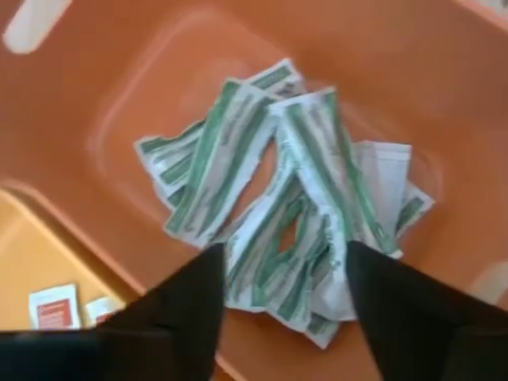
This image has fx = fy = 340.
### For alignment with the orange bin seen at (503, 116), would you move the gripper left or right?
right

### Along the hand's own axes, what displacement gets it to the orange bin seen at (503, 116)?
7.3 cm to the right / 4.1 cm up / 1.7 cm forward

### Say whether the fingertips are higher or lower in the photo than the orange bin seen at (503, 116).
lower

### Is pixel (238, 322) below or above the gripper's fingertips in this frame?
below

